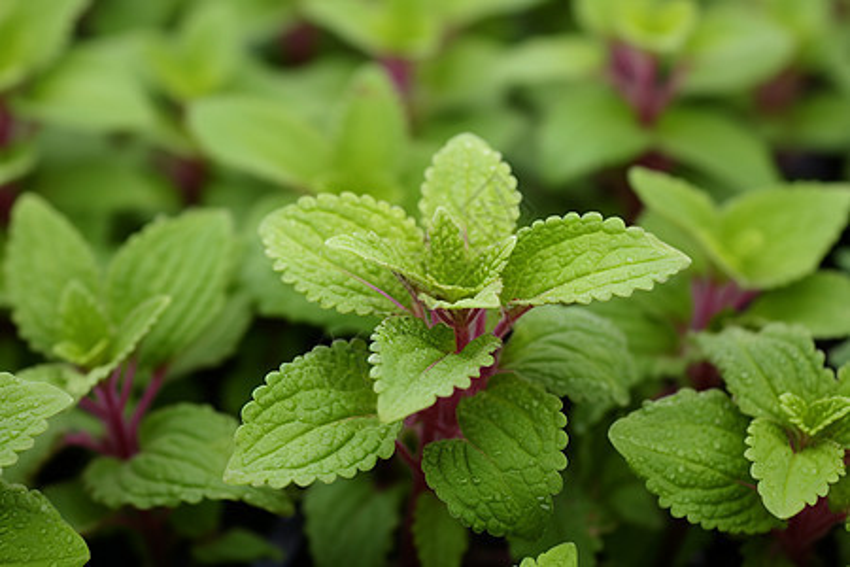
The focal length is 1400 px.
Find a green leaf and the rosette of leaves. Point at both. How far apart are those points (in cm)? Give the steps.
Green leaf: at (178, 465), depth ≈ 38.4 cm
Rosette of leaves: at (437, 339), depth ≈ 35.0 cm
Difference across the image ≈ 7.9 cm
Depth difference = 38.4 - 35.0 = 3.4 cm
Straight-line distance = √(difference across the image² + depth difference²) = √(7.9² + 3.4²) = 8.6 cm
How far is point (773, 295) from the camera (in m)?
0.444
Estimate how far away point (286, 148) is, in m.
0.489
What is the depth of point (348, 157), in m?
0.482
